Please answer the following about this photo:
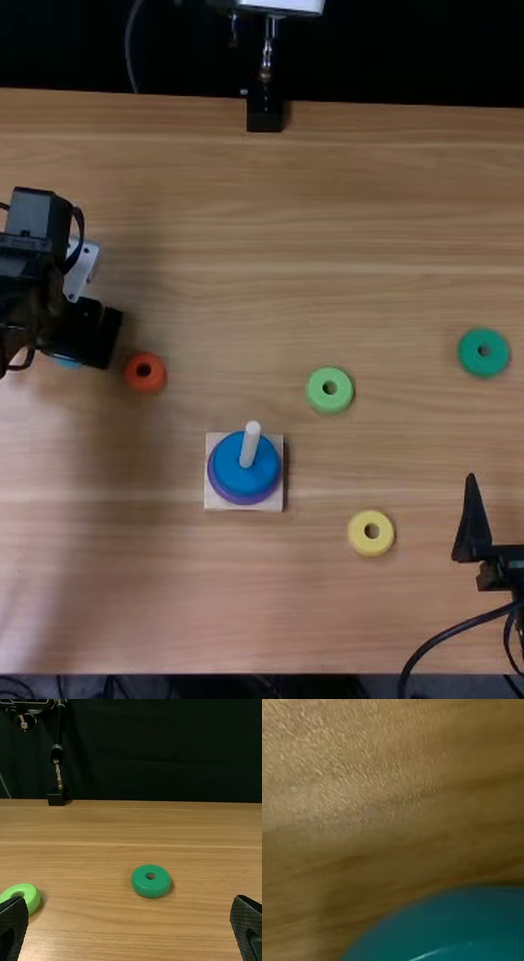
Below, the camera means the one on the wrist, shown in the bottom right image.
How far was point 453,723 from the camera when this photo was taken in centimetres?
8.1

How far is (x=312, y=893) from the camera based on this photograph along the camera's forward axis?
0.294ft

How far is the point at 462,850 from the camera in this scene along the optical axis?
86 millimetres

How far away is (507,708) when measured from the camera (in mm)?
80

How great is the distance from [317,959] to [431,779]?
38 mm

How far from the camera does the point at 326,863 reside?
0.09 metres

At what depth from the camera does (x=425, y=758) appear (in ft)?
0.27

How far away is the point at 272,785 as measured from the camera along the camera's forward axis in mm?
85

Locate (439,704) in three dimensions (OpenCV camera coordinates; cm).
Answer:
(0.7, -2.0, 8.0)

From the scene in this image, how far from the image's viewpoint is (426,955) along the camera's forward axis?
0.07m

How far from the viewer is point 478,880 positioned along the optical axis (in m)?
0.09

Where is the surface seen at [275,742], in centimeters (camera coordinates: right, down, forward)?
(-1.9, -1.4, 8.4)

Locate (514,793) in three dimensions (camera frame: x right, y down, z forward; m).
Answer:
(0.020, -0.006, 0.083)

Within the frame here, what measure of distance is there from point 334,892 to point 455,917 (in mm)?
24
